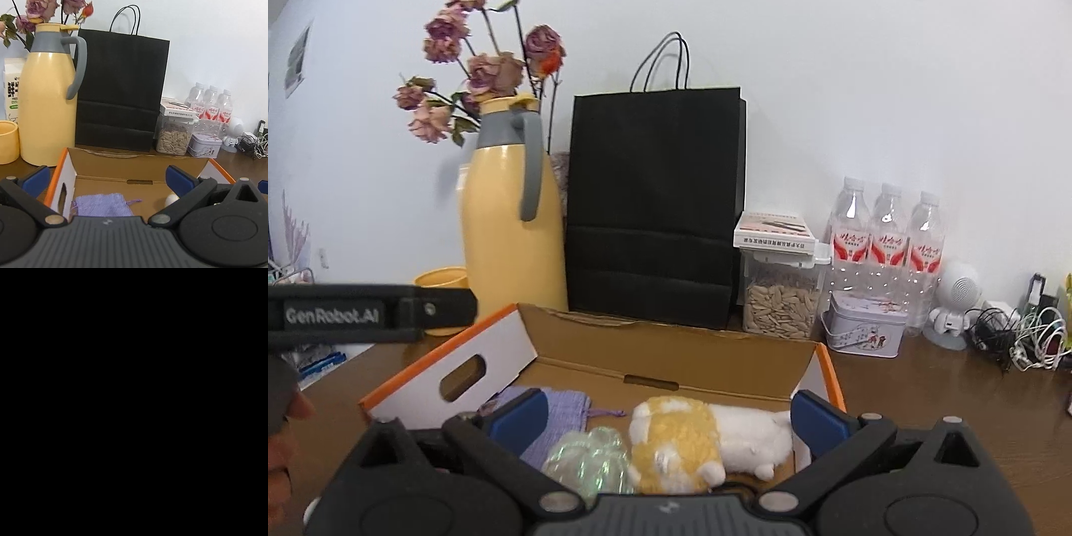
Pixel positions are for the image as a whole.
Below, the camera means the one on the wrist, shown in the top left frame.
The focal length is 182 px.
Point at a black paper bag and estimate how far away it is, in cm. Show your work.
Pixel: (121, 95)
Endpoints: (111, 148), (124, 33)
Apparent span = √((124 − 111)² + (148 − 33)²) = 116 px
Actual span ≈ 32.9 cm
Depth = focal length × actual span / apparent span = 182 × 32.9 / 116 = 51.6 cm
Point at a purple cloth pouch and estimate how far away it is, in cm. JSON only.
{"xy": [103, 207], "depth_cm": 28.4}
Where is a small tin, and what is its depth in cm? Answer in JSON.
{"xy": [205, 145], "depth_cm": 51.2}
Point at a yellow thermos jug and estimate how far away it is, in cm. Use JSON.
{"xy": [49, 110], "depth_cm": 35.5}
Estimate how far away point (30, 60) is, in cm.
33.8
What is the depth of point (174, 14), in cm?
51.3
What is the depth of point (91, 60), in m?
0.473
